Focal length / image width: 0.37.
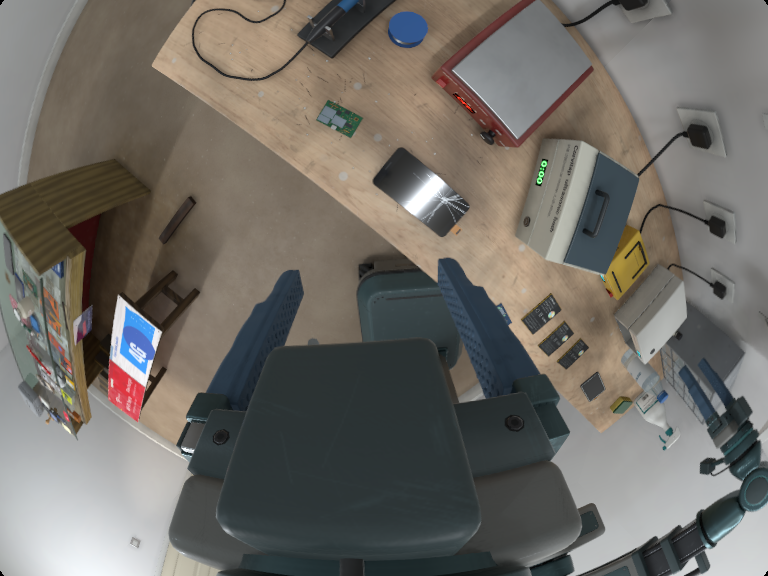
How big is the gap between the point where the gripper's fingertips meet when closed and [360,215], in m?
0.289

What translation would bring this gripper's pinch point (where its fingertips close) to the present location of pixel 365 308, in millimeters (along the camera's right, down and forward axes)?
(-67, 91, 1006)

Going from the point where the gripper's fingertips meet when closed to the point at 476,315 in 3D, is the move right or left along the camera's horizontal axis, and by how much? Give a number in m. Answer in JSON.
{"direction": "right", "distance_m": 0.046}

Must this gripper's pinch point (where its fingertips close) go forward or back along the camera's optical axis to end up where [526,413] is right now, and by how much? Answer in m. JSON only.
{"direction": "back", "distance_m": 0.112}

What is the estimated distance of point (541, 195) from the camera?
0.381 m

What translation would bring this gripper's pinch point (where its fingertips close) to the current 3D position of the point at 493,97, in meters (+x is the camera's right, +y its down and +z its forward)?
(0.147, -0.233, 0.120)

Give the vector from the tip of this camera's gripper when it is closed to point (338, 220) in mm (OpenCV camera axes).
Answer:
(-192, -291, 1068)

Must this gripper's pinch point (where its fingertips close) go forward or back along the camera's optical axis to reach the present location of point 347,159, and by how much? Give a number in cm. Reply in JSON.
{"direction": "forward", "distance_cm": 22.6}

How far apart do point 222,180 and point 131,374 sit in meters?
1.132

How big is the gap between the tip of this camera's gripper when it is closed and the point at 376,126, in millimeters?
306

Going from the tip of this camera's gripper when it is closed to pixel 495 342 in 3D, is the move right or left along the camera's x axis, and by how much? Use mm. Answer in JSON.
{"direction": "right", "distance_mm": 48}

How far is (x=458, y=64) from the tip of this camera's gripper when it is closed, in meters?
0.302

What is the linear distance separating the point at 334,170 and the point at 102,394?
11.498 feet

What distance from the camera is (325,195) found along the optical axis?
1.180 metres

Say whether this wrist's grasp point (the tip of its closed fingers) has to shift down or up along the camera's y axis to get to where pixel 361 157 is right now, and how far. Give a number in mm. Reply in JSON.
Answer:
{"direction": "up", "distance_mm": 186}

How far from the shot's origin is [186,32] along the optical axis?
0.841ft

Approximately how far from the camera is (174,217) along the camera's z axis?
3.716ft

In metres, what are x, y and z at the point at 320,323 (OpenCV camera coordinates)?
(-0.336, 0.188, 1.489)

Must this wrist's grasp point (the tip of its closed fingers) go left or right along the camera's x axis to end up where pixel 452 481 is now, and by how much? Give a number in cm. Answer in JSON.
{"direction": "right", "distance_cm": 1.6}

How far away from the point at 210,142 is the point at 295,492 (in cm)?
142.8
